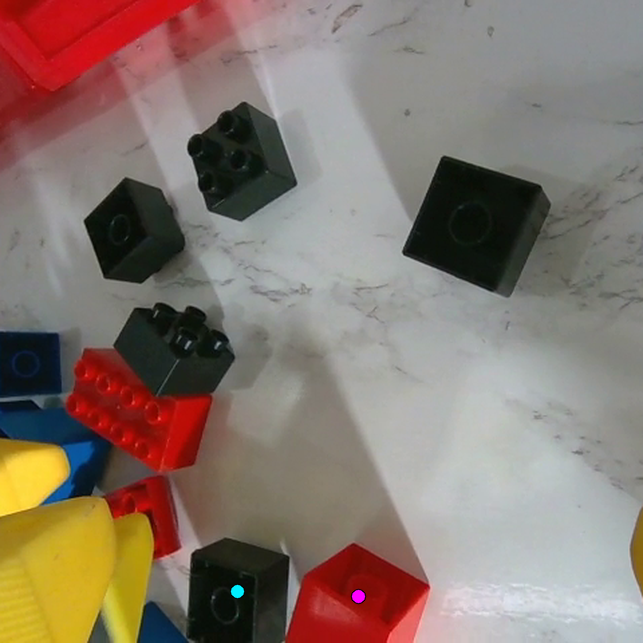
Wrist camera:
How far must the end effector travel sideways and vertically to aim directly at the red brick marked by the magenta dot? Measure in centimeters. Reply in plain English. That's 0.5 cm to the left and 6.9 cm down.
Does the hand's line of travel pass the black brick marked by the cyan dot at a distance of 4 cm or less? no
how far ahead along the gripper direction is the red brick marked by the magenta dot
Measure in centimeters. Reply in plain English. 4.0 cm or so.
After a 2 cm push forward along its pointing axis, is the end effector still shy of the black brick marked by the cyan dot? yes
